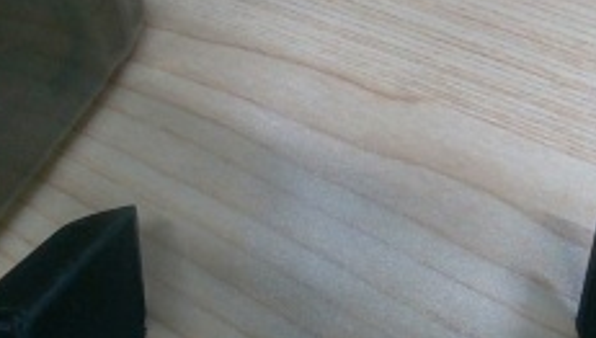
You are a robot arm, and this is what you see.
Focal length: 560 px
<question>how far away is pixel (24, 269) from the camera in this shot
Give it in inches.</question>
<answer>2.8 inches</answer>
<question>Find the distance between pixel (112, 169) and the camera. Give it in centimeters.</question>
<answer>11.8 centimeters</answer>
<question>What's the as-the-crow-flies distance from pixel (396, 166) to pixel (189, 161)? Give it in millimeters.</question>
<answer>43 millimeters</answer>
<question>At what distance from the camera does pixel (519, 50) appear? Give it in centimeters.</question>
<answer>13.4 centimeters</answer>
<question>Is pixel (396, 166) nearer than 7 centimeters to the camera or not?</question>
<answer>No</answer>
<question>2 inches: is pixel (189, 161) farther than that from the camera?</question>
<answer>Yes</answer>
